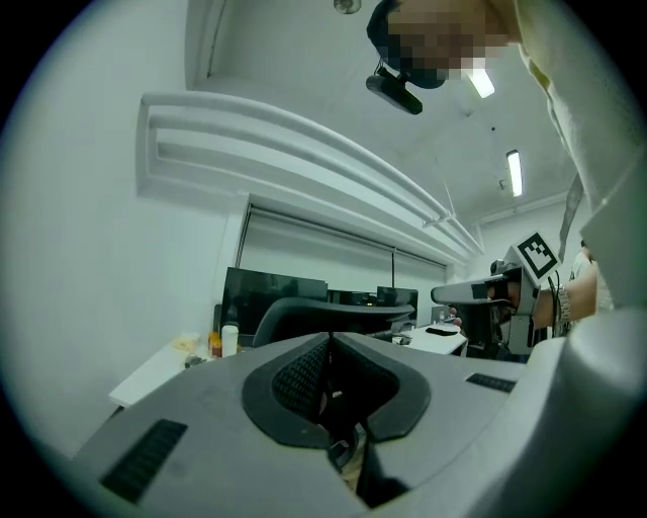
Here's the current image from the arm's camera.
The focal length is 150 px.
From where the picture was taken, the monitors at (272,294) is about 838 millimeters away.
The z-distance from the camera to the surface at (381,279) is 1788 millimeters.
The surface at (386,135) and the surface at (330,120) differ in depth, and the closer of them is the surface at (330,120).
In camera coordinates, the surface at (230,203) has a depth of 962 millimeters.
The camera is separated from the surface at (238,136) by 731 millimeters.
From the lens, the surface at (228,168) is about 959 millimeters away.
